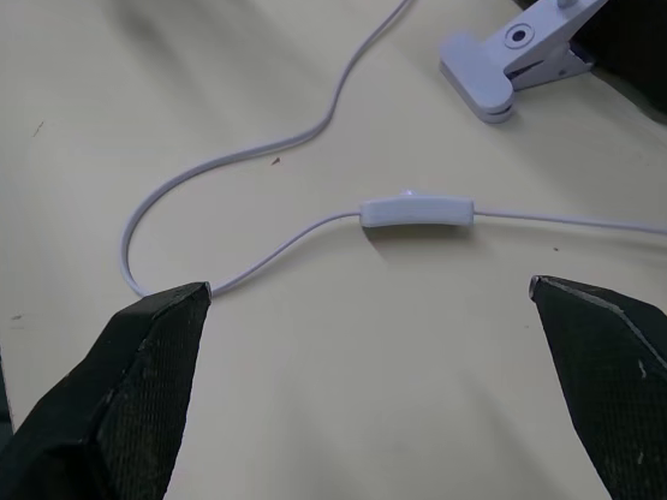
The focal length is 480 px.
How far off is the spot at (x=463, y=141) from the switch near (x=417, y=214)? Give it in metres. -> About 0.082 metres
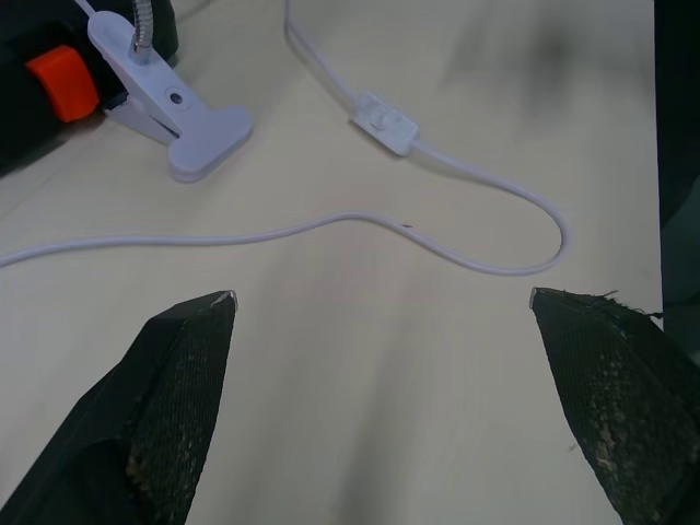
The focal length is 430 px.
How far off is the spot at (x=555, y=143) from the switch near (x=384, y=121)? Give it in metres. -> About 0.141 metres
